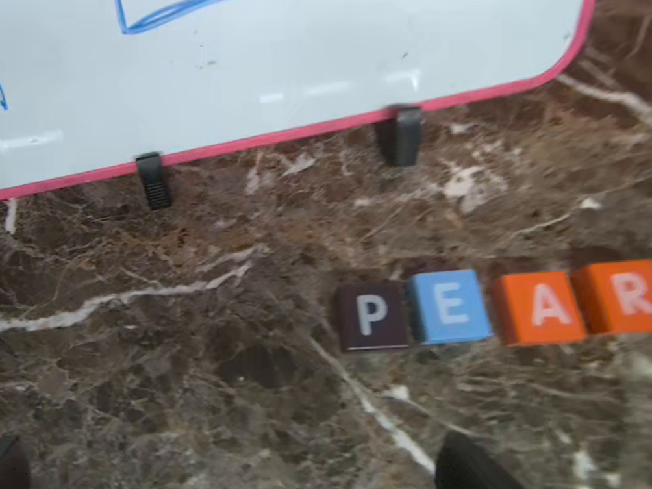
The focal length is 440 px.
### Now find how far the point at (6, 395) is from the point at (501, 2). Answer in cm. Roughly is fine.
about 31 cm

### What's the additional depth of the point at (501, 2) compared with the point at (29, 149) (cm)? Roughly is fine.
about 4 cm

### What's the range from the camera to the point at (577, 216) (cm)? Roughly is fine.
about 27 cm

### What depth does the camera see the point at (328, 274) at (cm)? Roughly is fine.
about 24 cm

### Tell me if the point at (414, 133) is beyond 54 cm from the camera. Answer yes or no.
no

